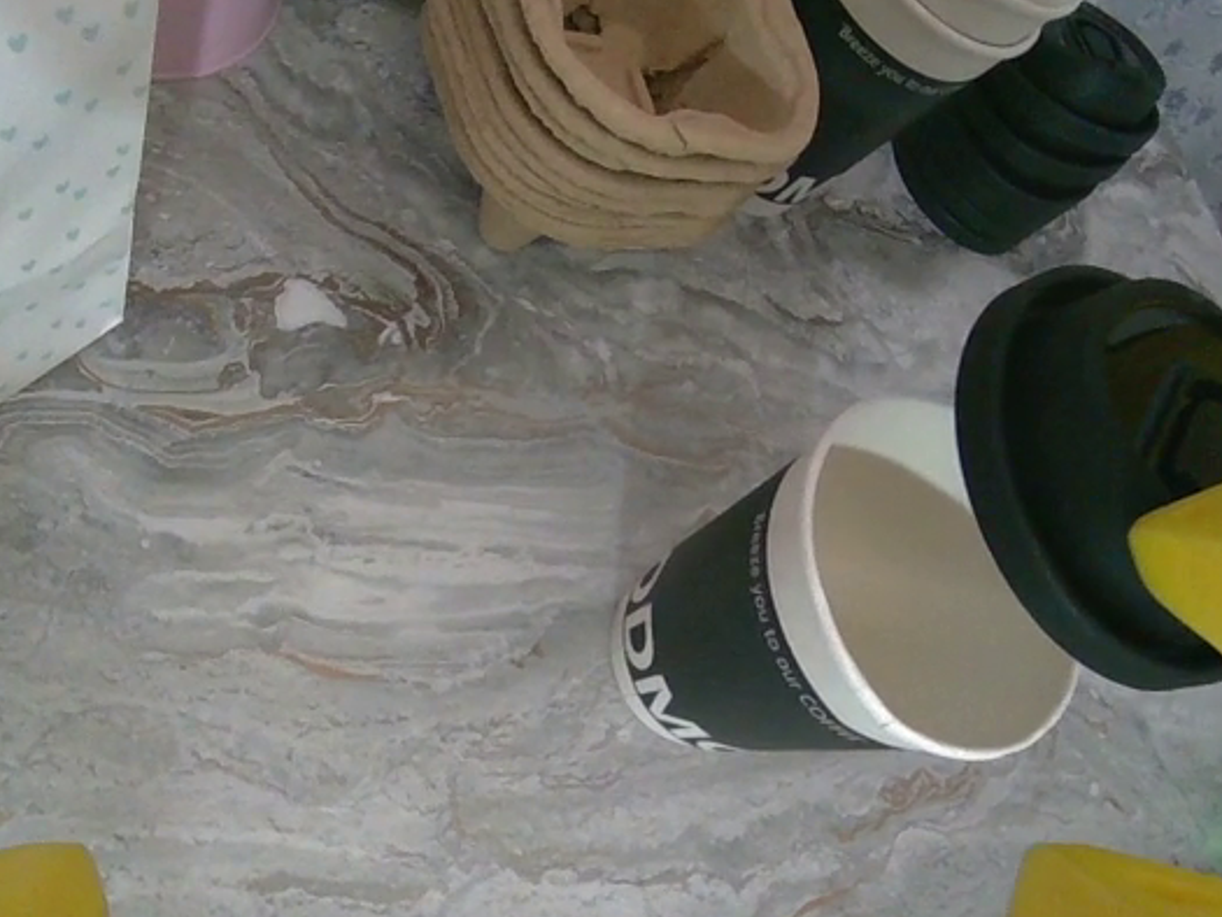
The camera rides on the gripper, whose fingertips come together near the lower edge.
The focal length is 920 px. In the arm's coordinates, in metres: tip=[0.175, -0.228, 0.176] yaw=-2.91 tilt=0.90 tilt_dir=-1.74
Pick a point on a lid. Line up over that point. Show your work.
Lid: pixel (1113, 471)
Where the gripper would land: (272, 894)
Offset right in the picture ≈ 0.107 m
Offset up in the picture ≈ 0.068 m
Picture right, in the arm's axes = (cos(yaw), sin(yaw)) = (cos(-2.91), sin(-2.91)) = (-0.973, -0.230)
Picture up, in the arm's axes = (-sin(yaw), cos(yaw)) = (0.230, -0.973)
Move = offset right · picture right + offset up · picture up = 0.107 · (-0.973, -0.230) + 0.068 · (0.230, -0.973) = (-0.088, -0.091) m
Goal = tip + move = (0.175, -0.228) + (-0.088, -0.091) = (0.087, -0.319) m
Length of the move = √((-0.088)² + (-0.091)²) = 0.127 m
Already lined up (within 0.02 m)? 0.127 ≥ 0.02, so no
